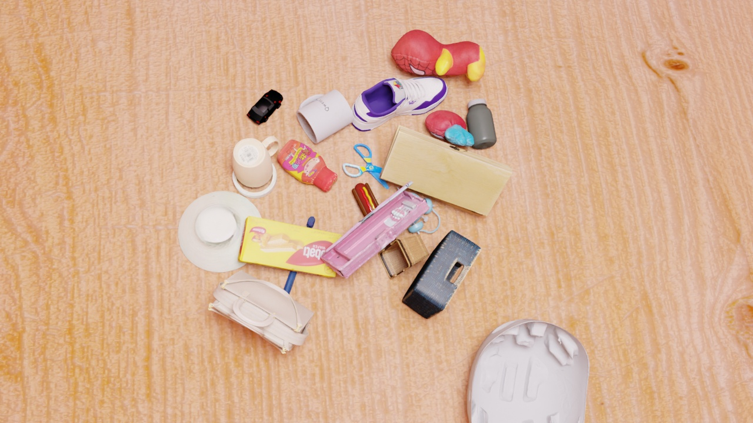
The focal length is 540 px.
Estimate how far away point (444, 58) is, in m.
1.186
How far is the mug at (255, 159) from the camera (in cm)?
111.7
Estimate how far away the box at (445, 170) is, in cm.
117.1
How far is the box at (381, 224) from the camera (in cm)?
108.7
